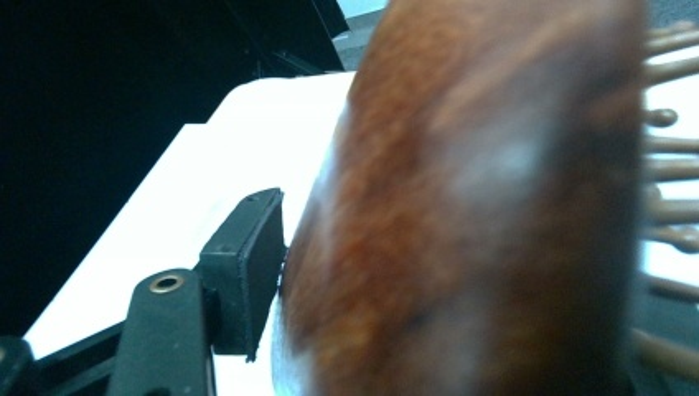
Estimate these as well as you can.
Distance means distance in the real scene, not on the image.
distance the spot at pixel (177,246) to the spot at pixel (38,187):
84.6 centimetres
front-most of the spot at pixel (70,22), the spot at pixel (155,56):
the spot at pixel (70,22)
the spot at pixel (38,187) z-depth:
90.7 centimetres
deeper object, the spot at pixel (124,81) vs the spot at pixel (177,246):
the spot at pixel (124,81)
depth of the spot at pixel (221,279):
8.7 centimetres
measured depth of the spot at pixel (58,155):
92.0 centimetres
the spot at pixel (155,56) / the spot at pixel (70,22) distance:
20.3 centimetres
